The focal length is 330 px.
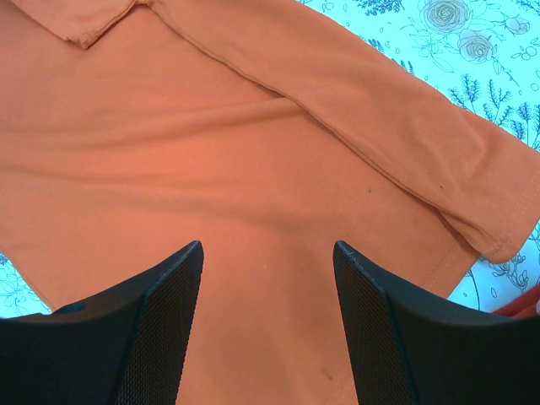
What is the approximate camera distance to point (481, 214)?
0.239 meters

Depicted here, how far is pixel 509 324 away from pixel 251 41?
0.307 meters

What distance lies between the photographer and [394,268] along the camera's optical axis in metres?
0.244

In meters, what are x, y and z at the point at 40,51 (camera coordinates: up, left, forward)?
(0.153, 0.226, 0.323)

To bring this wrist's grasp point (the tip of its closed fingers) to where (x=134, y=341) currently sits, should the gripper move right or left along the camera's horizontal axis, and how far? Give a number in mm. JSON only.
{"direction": "left", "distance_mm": 31}

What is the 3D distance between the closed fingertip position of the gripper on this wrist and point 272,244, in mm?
109

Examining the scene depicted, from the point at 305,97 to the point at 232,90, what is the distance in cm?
6.5

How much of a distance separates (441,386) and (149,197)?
0.257m

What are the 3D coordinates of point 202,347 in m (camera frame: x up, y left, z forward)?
(-0.106, 0.051, 0.247)

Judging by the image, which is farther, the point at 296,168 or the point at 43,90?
the point at 43,90

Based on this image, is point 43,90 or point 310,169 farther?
point 43,90

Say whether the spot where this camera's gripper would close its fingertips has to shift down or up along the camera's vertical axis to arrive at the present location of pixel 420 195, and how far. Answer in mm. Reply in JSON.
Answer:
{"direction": "up", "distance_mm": 27}

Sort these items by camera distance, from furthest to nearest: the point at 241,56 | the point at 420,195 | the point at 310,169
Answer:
the point at 241,56, the point at 310,169, the point at 420,195

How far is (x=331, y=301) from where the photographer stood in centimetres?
24.4

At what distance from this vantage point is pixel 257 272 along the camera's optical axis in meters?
0.254

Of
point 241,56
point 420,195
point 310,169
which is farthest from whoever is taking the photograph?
point 241,56

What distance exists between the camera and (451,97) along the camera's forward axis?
0.878ft

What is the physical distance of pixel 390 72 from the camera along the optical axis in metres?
0.273

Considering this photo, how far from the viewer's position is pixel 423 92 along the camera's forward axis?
26.4 centimetres

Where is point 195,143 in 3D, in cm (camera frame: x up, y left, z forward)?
(5.4, 6.4, 28.3)

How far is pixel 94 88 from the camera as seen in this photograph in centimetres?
30.6

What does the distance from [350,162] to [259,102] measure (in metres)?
0.093

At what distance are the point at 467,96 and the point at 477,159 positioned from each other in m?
0.055

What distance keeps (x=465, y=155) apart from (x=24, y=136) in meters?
0.382

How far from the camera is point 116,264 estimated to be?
26.7 cm

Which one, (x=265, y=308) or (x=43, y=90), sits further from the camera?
(x=43, y=90)

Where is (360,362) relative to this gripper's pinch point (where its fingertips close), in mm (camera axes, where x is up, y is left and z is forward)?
(-32, -31, -42)
